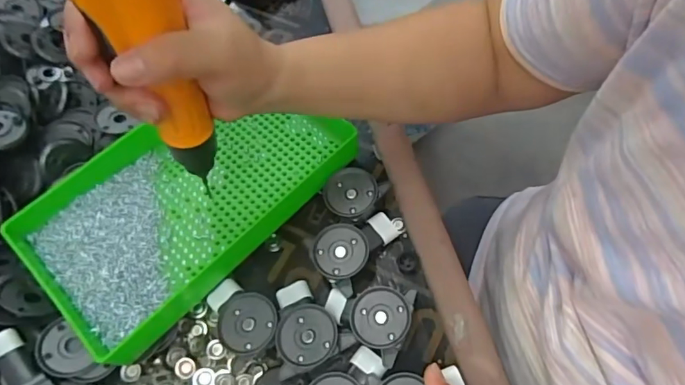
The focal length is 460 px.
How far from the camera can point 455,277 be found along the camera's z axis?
14.05 inches

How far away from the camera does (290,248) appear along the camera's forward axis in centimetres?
39.1

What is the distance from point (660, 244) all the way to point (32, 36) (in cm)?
56.6

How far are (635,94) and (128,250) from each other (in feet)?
1.201

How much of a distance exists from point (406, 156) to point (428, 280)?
0.355 feet

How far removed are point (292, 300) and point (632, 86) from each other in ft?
0.882

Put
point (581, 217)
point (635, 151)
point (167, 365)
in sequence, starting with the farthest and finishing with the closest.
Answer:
point (167, 365) → point (581, 217) → point (635, 151)

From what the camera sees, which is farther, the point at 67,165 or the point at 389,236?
the point at 67,165

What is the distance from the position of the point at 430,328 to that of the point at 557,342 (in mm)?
92

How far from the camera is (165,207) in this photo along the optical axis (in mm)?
397

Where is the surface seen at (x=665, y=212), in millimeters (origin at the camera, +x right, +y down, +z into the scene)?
(168, 10, 225)

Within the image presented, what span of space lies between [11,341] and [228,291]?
148mm

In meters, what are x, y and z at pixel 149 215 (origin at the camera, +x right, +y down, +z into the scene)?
(-0.154, 0.018, 0.392)

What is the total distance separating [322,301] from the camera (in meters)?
0.366

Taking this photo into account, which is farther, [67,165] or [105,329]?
[67,165]

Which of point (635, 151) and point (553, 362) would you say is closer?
point (635, 151)

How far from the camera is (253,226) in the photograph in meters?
0.378

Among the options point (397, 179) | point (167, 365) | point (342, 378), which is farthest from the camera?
point (397, 179)

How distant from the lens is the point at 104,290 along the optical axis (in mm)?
359

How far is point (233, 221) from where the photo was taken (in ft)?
1.261

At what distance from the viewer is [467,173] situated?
1145 millimetres

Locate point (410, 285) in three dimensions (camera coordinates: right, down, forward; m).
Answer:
(0.055, 0.073, 0.363)

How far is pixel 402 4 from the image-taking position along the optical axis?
2.644ft
